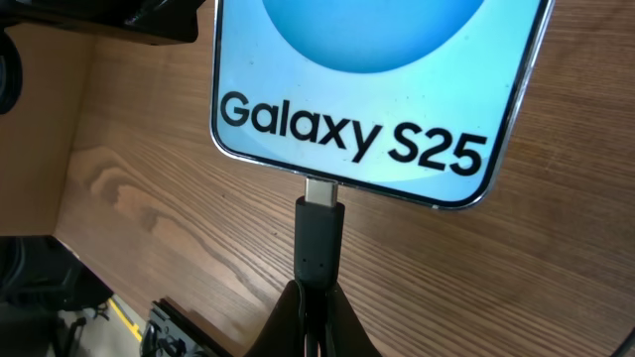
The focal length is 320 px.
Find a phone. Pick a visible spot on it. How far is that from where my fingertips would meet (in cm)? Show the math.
Where the fingertips would meet: at (313, 295), depth: about 9.5 cm
Phone: at (369, 88), depth: about 6.9 cm
Forward = object depth - fingertip depth = 6.9 - 9.5 = -2.6 cm
Right of the fingertips: about 1.2 cm
Down from the fingertips: about -5.4 cm
Straight-line distance = sqrt(forward^2 + right^2 + down^2) = sqrt((-2.6)^2 + 1.2^2 + (-5.4)^2) = 6.1 cm
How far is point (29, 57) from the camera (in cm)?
59.3
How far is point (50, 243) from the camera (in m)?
1.329
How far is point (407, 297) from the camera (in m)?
0.323
